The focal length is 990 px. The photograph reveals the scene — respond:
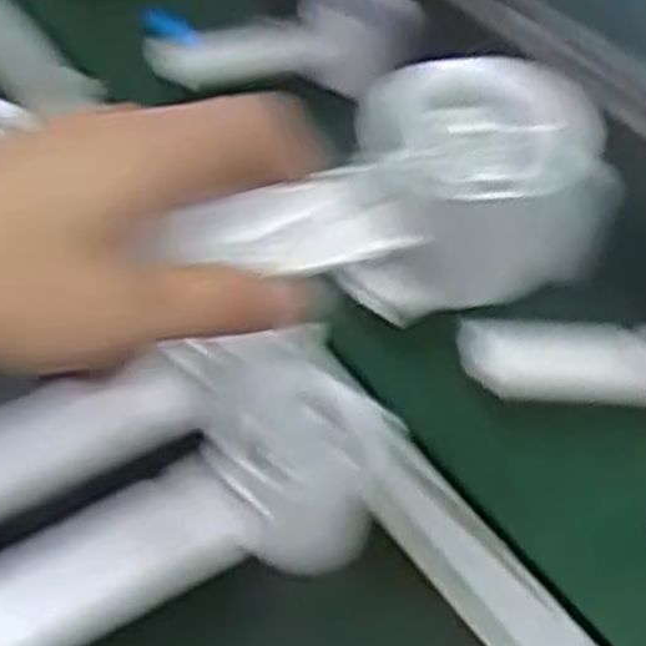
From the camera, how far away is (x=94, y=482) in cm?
38.1

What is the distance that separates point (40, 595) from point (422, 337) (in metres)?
0.270

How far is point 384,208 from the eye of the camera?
29.1cm

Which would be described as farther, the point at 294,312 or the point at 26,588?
the point at 26,588

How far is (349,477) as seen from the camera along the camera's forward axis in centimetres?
39.0

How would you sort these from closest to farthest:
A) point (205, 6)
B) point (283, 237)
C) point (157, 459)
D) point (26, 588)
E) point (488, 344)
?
1. point (283, 237)
2. point (26, 588)
3. point (157, 459)
4. point (488, 344)
5. point (205, 6)

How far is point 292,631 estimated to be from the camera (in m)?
0.479

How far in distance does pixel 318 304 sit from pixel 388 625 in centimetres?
24.3

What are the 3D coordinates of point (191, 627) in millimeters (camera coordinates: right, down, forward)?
(-63, 147, 475)

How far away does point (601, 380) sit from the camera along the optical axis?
46.7 cm

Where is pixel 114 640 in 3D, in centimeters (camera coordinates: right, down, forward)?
(-10.0, 15.2, 47.4)

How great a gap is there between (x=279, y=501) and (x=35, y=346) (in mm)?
153

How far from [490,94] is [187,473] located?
0.178m

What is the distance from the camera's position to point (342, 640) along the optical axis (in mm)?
483

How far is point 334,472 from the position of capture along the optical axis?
0.387 meters

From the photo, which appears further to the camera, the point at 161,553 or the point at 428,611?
the point at 428,611

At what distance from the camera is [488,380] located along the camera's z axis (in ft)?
1.538

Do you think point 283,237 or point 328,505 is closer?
point 283,237

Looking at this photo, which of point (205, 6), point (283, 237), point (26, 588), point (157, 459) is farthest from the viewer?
point (205, 6)

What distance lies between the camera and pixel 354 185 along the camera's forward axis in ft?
1.004

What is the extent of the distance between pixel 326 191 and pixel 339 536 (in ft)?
0.506

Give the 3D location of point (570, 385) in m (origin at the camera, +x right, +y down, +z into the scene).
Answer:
(0.119, 0.030, 0.471)

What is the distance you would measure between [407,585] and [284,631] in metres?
0.066
